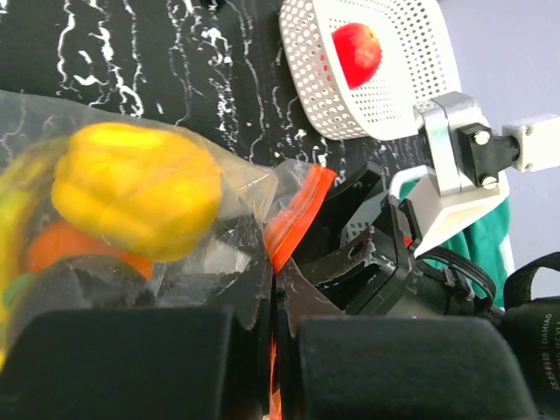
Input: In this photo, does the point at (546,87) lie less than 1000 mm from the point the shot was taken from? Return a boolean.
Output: True
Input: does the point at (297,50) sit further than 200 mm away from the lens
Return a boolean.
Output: True
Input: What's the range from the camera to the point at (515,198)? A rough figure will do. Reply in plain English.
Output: Around 696 mm.
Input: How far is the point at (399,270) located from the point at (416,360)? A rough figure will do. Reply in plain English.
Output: Best guess: 105 mm.
